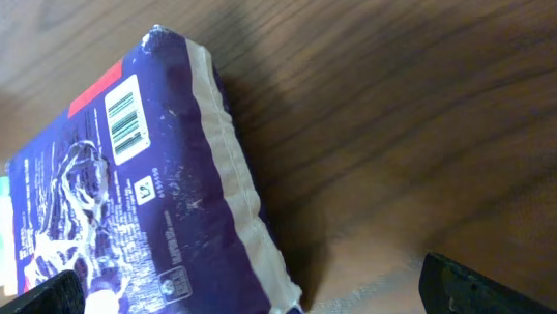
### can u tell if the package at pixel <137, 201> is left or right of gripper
Left.

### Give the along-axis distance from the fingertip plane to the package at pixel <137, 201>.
0.031 metres.

